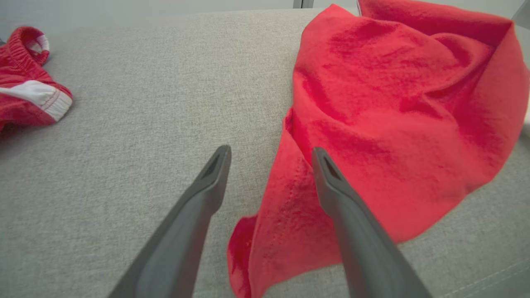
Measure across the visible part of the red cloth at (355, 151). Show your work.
Physical size ≈ 15.2 cm
Endpoints: (283, 126), (470, 192)
Apparent size = √((470 - 283)² + (192 - 126)²) = 198 px
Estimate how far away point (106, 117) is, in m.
0.17
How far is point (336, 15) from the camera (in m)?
0.20
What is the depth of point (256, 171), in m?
0.15
